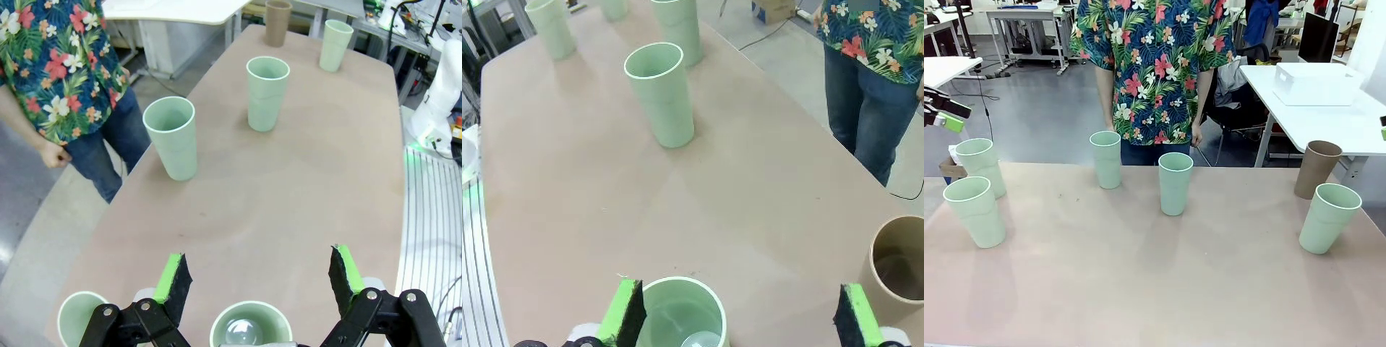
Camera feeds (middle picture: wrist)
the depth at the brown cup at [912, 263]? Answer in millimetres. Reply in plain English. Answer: Close to 333 mm.
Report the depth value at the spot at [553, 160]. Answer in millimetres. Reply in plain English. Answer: 653 mm from the camera.
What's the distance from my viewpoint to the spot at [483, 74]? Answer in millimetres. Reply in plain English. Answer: Approximately 932 mm.
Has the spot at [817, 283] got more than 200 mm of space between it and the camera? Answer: Yes.
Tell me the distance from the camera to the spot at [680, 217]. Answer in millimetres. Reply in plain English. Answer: Around 531 mm.
